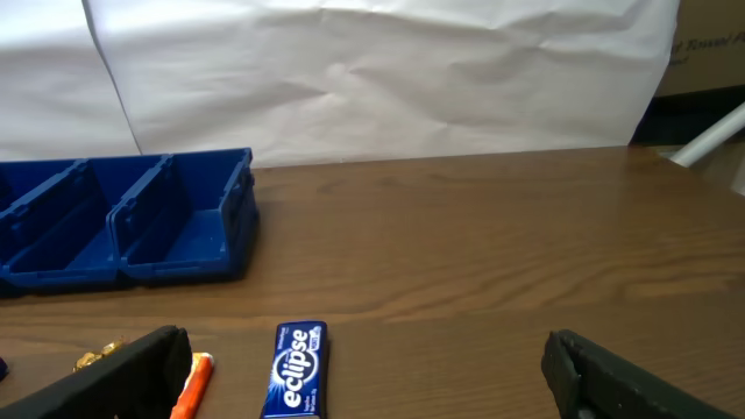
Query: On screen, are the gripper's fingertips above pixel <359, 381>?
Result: yes
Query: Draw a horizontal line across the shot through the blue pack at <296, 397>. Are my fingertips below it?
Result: no
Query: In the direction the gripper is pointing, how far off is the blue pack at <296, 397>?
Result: roughly 8.6 cm
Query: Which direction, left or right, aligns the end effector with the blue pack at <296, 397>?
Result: left
